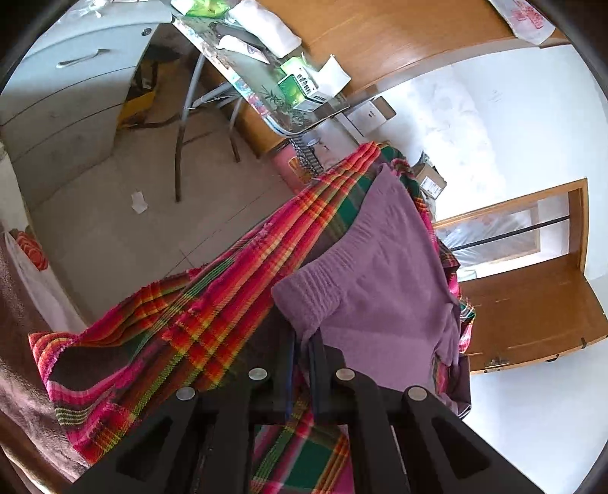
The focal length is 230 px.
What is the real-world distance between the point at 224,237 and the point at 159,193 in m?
0.314

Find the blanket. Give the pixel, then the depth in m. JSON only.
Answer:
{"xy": [198, 312], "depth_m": 0.095}

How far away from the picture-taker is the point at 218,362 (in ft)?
0.312

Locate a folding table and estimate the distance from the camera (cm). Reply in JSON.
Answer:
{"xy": [266, 99], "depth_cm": 36.3}

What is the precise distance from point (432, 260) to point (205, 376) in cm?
40.5

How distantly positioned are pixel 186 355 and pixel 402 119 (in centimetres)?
154.5

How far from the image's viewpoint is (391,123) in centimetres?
116.0

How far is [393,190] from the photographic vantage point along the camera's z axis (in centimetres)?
29.1

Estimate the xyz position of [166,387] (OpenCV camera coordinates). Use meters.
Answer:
(-0.056, 0.050, 0.075)

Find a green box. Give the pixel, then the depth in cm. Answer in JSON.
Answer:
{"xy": [304, 84], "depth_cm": 38.2}

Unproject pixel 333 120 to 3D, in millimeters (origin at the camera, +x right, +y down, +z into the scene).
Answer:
(179, -824, 1113)

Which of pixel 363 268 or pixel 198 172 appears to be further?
pixel 198 172

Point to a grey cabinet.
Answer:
(76, 95)

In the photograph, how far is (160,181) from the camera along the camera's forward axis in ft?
2.311

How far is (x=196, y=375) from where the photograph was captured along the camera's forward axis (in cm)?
8.6

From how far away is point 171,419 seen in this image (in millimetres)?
54

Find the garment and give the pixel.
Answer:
(384,266)

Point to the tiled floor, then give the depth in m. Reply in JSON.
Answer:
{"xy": [125, 197], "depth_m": 0.598}

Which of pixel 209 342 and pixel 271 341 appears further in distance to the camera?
pixel 271 341

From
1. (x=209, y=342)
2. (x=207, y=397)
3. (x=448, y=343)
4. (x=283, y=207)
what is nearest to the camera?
(x=207, y=397)

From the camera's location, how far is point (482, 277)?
5.701ft

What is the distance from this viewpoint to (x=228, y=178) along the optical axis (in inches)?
37.45

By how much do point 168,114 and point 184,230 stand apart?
520 mm
